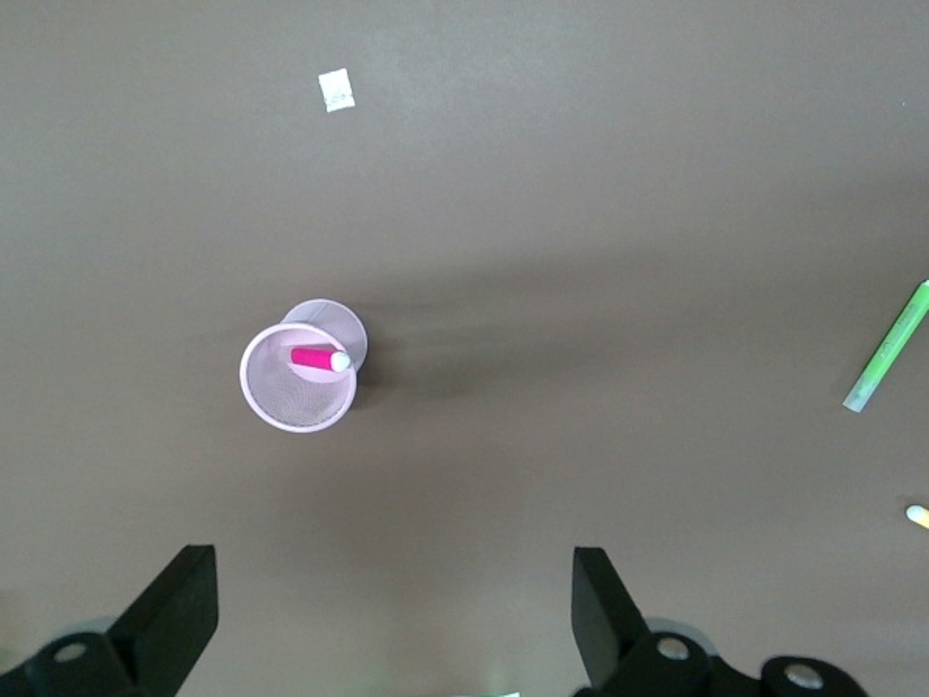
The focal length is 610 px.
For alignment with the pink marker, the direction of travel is left.
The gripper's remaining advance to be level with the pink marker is 0.29 m.
